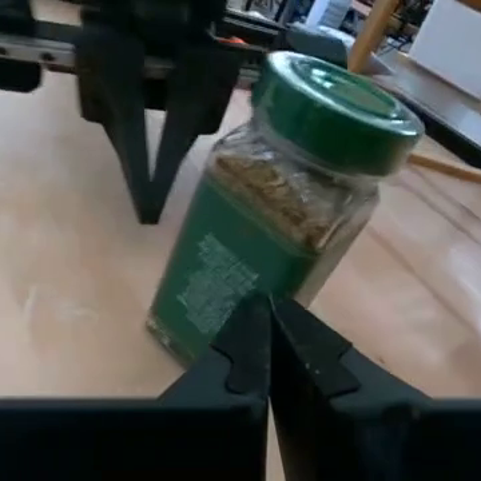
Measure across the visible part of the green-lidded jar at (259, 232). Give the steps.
True size ~ 10.5 cm
Edges: (181, 358), (357, 76)
Size in pixels = sqrt((357 - 181)**2 + (358 - 76)**2) = 332 px
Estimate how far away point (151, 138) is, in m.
0.283
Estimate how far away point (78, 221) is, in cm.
19.7
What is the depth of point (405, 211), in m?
0.345
